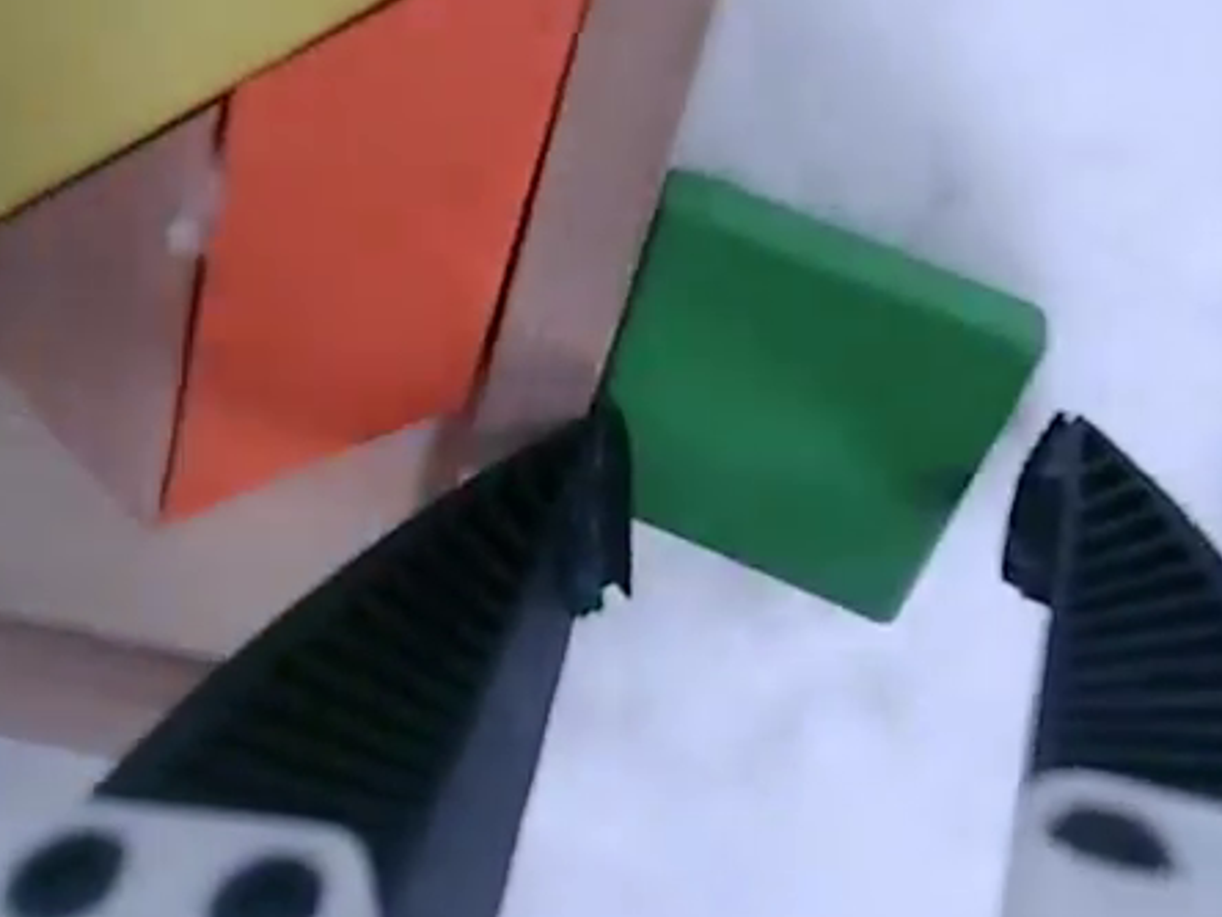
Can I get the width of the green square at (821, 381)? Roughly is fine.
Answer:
4 cm
